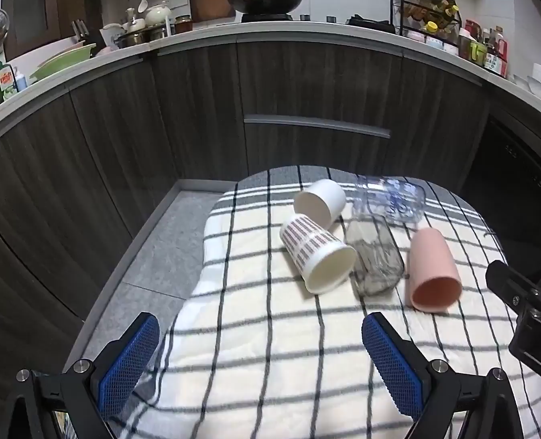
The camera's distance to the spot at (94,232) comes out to 68.5 centimetres.
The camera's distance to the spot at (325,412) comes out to 18.9 centimetres.
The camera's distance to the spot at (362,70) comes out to 71.7 centimetres.
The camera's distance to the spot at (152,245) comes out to 101.6 centimetres.
